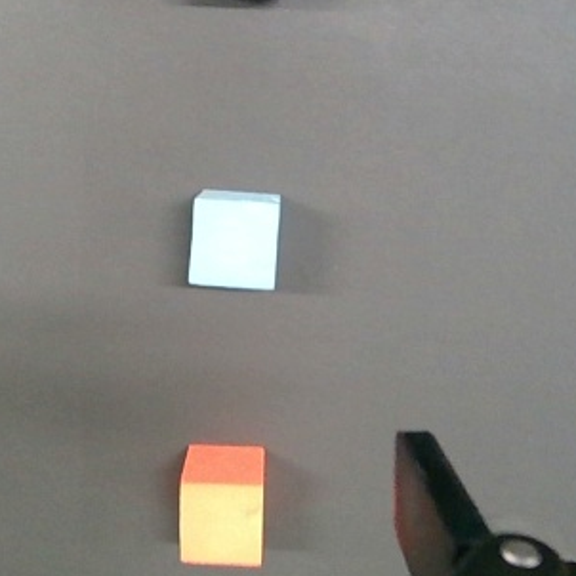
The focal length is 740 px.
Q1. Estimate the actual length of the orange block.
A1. close to 3.3 inches

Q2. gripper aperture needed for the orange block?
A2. Maybe 2.3 inches.

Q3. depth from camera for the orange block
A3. I'd estimate 21.5 inches.

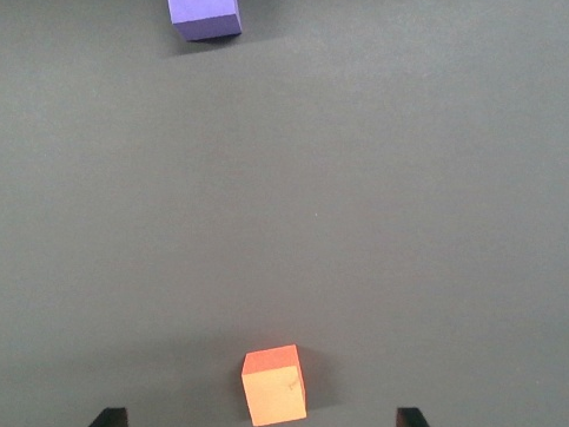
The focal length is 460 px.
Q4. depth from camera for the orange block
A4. I'd estimate 19.3 inches.

